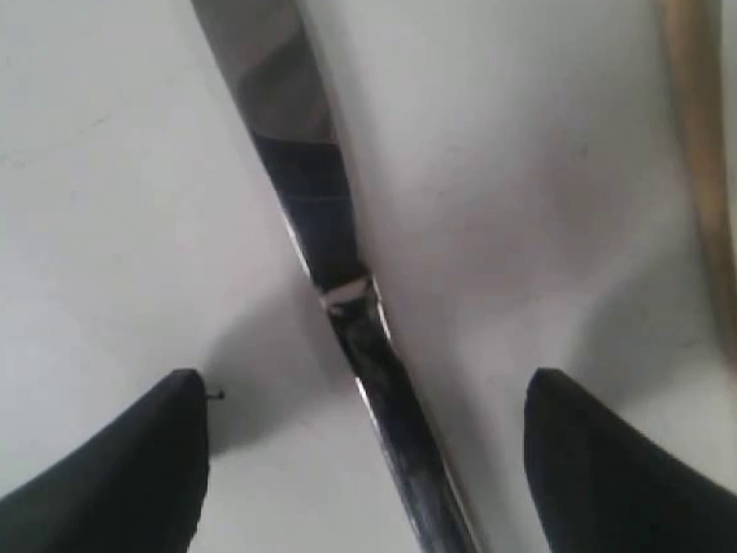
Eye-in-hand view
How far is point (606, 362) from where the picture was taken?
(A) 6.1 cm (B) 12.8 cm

(B) 12.8 cm

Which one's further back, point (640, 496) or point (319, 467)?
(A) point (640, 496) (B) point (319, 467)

(B) point (319, 467)

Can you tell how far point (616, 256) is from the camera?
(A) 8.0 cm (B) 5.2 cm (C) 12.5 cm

(C) 12.5 cm

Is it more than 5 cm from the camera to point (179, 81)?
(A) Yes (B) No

(A) Yes

